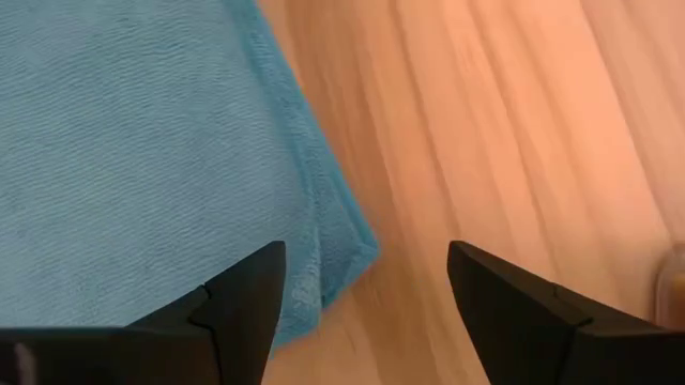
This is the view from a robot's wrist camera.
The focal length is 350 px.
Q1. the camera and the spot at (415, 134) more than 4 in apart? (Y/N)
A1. Y

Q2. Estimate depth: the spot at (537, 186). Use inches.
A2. 6.0

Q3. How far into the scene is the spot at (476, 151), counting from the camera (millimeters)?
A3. 155

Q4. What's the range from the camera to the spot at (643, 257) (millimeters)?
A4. 150

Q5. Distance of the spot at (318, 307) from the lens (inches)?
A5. 5.3

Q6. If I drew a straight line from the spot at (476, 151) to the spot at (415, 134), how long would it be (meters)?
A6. 0.029

